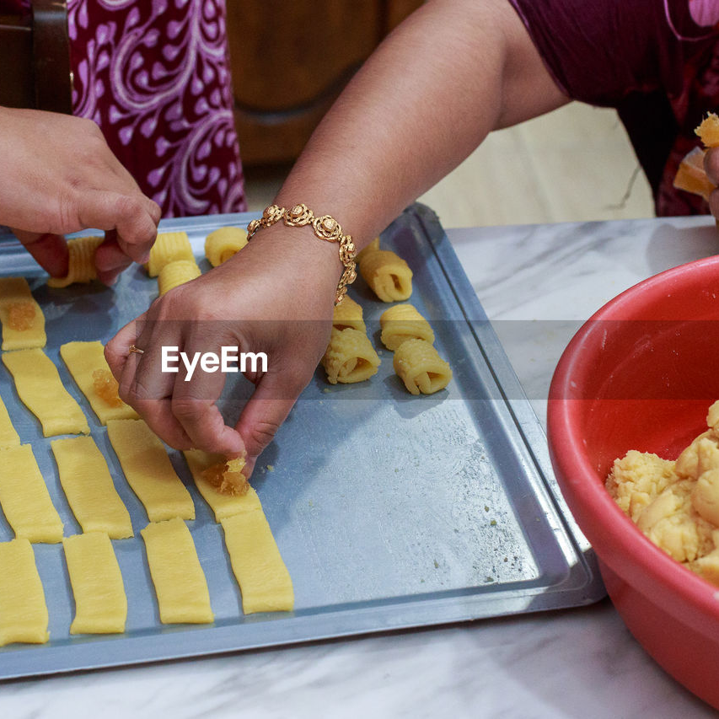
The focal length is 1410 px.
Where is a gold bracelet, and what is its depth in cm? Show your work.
Position in the image: (320, 231)
Opposite edges: (269, 205), (357, 272)
Size in pixels = √((357 − 269)² + (272 − 205)²) = 111 px
True size ≈ 6.3 cm
Distance = focal length × true size ÷ size in pixels = 1410 × 6.3 ÷ 111 = 80.0 cm
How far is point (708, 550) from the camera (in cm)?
62.9
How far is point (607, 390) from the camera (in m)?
0.71
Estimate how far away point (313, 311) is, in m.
0.77
